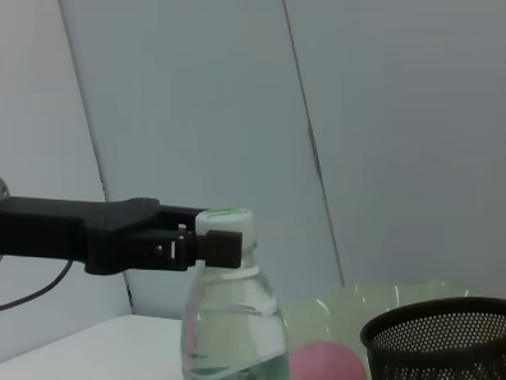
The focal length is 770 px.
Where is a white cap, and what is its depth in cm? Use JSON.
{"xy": [230, 220], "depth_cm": 42.8}
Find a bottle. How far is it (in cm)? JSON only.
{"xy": [233, 329], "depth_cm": 42.6}
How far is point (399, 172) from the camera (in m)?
0.628
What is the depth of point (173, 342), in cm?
84.3
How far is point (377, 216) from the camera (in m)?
0.658
